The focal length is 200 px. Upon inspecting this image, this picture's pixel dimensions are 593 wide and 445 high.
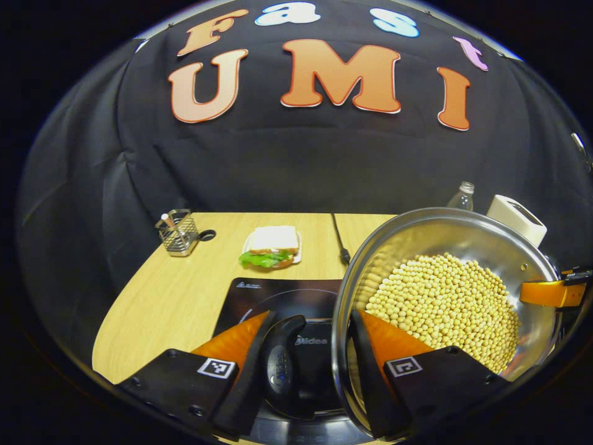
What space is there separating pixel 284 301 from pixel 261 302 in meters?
0.04

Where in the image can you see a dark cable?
(346,257)

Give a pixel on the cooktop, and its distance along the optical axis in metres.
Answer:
(277, 296), 0.305 metres

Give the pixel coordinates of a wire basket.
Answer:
(178,233)

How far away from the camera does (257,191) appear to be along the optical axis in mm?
703

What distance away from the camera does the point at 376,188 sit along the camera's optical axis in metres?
0.64

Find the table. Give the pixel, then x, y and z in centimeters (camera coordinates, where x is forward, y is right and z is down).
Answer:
(172, 296), at (34.6, -28.0, 18.6)

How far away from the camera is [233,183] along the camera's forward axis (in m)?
0.70

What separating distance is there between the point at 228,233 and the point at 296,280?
31.2 centimetres

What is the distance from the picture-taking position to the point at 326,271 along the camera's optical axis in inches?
16.54

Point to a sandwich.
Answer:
(273, 247)

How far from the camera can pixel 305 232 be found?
56.5 cm

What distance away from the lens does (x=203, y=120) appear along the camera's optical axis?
1.781 feet

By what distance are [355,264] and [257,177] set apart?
0.60 metres

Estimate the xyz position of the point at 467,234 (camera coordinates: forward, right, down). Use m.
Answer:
(0.179, 0.215, 0.017)

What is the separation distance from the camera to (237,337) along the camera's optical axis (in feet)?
0.32

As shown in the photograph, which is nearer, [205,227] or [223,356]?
[223,356]

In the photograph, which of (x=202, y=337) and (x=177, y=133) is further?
(x=177, y=133)

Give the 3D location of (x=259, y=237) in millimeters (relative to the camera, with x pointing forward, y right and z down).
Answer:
(479, -91, 40)

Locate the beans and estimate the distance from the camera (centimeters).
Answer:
(446,303), 14.5 centimeters

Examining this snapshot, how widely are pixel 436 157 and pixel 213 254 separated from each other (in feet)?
2.61

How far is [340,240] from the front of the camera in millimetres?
513
